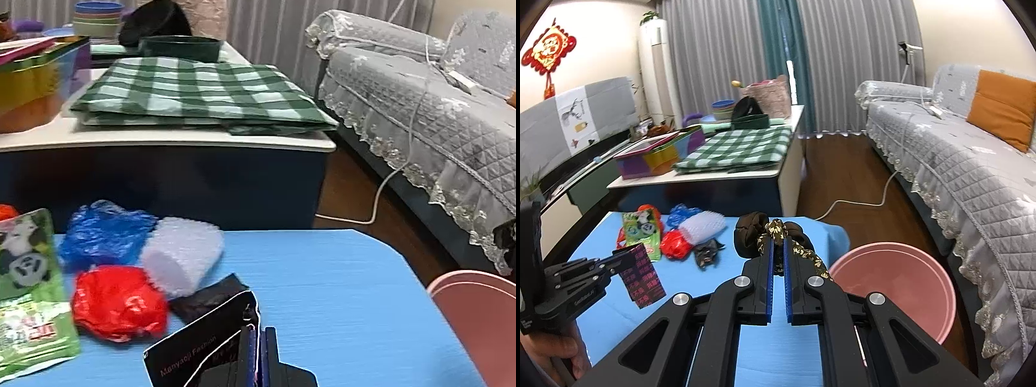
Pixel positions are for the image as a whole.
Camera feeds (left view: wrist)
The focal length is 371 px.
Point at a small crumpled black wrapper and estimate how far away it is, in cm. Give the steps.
Pixel: (208, 295)
Opposite edges: (175, 315), (242, 281)
Size in the image = √((242 − 175)² + (315 − 281)²) = 75 px
Real size ≈ 5.9 cm
Depth = focal length × real size / size in the image = 371 × 5.9 / 75 = 29.2 cm
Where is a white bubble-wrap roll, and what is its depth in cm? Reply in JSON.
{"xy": [184, 248], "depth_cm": 27.8}
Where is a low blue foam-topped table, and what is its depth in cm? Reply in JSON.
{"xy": [349, 286], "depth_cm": 34.1}
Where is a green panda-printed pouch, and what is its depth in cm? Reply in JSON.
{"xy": [10, 293], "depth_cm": 23.1}
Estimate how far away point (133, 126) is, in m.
0.33
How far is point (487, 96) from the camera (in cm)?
110.5
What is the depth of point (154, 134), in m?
0.32
